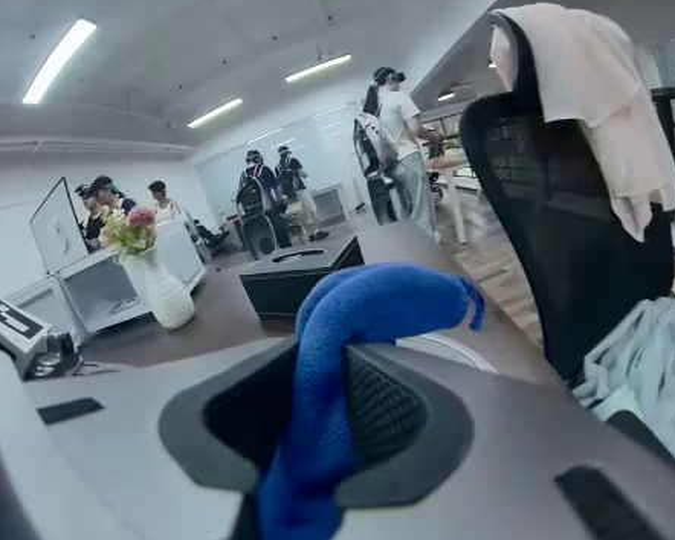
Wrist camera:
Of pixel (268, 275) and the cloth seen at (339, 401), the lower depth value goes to the cloth seen at (339, 401).
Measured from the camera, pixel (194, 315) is 550 millimetres away.
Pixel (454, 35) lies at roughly 1872 millimetres from the camera.
